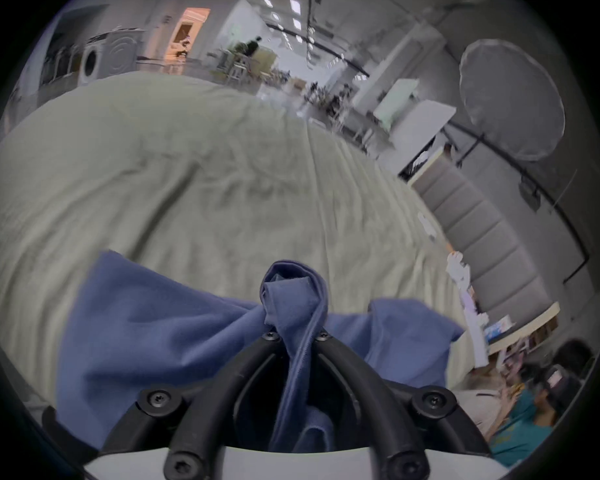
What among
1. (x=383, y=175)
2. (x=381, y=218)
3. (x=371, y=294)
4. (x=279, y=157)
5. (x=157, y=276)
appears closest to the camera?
(x=157, y=276)

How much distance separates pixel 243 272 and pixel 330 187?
0.921 ft

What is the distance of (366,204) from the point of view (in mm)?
427

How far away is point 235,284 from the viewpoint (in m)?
0.153

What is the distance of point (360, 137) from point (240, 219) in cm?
523.9

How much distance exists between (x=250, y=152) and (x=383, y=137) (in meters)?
3.524

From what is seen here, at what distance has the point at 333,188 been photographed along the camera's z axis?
0.381 m

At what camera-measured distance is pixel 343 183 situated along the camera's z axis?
1.420ft

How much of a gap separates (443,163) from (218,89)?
1302 mm

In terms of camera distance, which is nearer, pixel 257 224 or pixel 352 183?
pixel 257 224

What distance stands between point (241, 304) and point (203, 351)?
0.176ft

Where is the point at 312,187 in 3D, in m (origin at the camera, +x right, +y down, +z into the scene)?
(0.024, -0.099, 0.338)

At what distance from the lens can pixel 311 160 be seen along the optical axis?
42.5 cm

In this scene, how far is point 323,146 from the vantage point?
56.2 centimetres

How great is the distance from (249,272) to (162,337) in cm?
9.5

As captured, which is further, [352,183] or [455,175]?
[455,175]

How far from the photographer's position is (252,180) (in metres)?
0.257

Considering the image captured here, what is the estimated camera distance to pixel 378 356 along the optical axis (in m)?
0.138

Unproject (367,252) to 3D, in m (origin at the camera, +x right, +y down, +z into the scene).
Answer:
(0.111, 0.020, 0.295)

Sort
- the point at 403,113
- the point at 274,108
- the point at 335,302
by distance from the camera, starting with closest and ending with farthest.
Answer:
the point at 335,302, the point at 274,108, the point at 403,113

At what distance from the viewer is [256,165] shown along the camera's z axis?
0.290 meters

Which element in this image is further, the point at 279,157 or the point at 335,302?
the point at 279,157

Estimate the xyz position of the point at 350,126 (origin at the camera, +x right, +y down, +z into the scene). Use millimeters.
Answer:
(1524, -3425, 4816)
